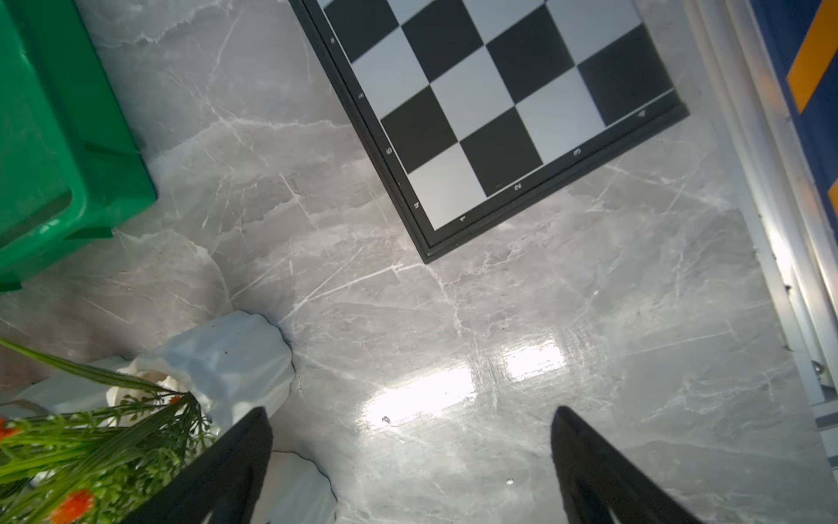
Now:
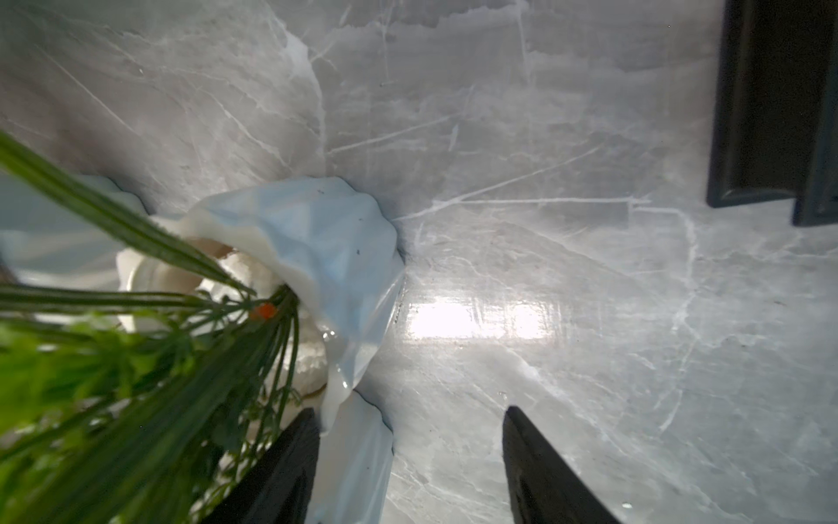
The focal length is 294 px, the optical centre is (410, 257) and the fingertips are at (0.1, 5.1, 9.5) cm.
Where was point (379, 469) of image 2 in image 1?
[309, 505]
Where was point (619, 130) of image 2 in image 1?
[368, 234]
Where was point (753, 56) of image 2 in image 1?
[397, 186]
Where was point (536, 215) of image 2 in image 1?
[349, 293]
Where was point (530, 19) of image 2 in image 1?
[303, 200]
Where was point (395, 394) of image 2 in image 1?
[320, 445]
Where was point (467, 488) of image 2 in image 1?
[398, 511]
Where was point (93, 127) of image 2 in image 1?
[108, 328]
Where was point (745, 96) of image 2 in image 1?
[406, 204]
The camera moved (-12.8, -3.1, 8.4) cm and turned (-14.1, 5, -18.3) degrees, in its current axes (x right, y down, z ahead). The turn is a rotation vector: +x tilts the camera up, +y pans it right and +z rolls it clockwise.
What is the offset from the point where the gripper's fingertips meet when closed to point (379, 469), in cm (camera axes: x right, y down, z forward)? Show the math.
In image 1: (309, 505)
Lens distortion: small
Corrected for the turn = (309, 505) rotated by (14.1, -5, 18.3) degrees = (241, 368)
Parallax in x = 241 - 379 = -138 px
Pixels from centre = 241 - 410 = -169 px
Depth = (focal length * move right - pixels from centre * move ahead) / parallax = (294 * (-12.8) - (-169) * 8.4) / (-138) = (-3763.2 - (-1419.6)) / (-138) = -2343.6 / (-138) = 17.0 cm
Right of the camera ≈ -1.8 cm
Down from the camera ≈ 11.5 cm
From the fingertips = (right, down, depth) - fingertips = (-1.8, 11.5, 17.0) - (0.1, 5.1, 9.5) = (-1.9, 6.4, 7.5) cm
Between the fingers? no
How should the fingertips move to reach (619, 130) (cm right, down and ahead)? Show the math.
In image 1: (368, 234)
Lens distortion: small
Corrected for the turn = (368, 234) rotated by (14.1, -5, 18.3) degrees = (361, 141)
Parallax in x = 361 - 619 = -258 px
Pixels from centre = 361 - 410 = -49 px
Depth = (focal length * move right - pixels from centre * move ahead) / parallax = (294 * (-12.8) - (-49) * 8.4) / (-258) = (-3763.2 - (-411.6)) / (-258) = -3351.6 / (-258) = 13.0 cm
Right of the camera ≈ 9.2 cm
Down from the camera ≈ -5.2 cm
From the fingertips = (right, down, depth) - fingertips = (9.2, -5.2, 13.0) - (0.1, 5.1, 9.5) = (9.1, -10.3, 3.5) cm
Between the fingers? no
